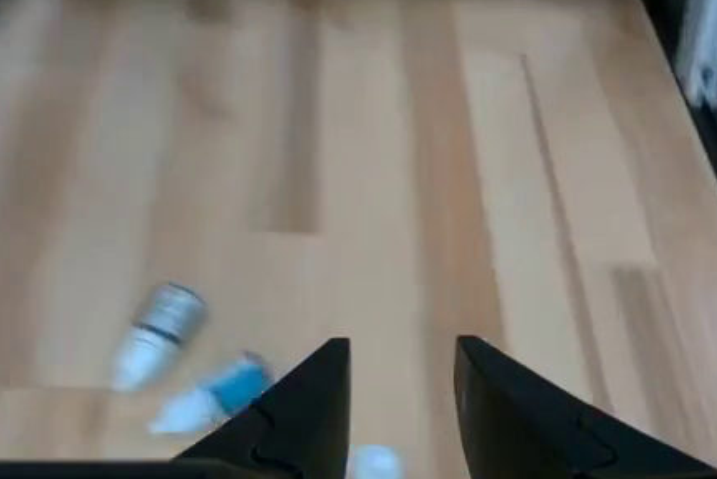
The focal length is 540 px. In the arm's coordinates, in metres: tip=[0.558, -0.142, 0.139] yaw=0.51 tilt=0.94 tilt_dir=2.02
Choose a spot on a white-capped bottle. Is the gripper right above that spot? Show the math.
White-capped bottle: pixel (375, 468)
Spot straight below the gripper: (367, 469)
Error right in the picture ≈ 0.002 m
Error up in the picture ≈ 0.000 m
Picture right, in the arm's axes = (cos(yaw), sin(yaw)) = (cos(0.51), sin(0.51)) = (0.873, 0.488)
Picture up, in the arm's axes = (-sin(yaw), cos(yaw)) = (-0.488, 0.873)
Move = error right × picture right + error up × picture up = 0.002 × (0.873, 0.488) + 0.000 × (-0.488, 0.873) = (0.002, 0.001) m
Goal = tip + move = (0.558, -0.142) + (0.002, 0.001) = (0.560, -0.141) m
Length of the move = √(0.002² + 0.001²) = 0.002 m
Lined up (within 0.02 m)? 0.002 < 0.02, so yes
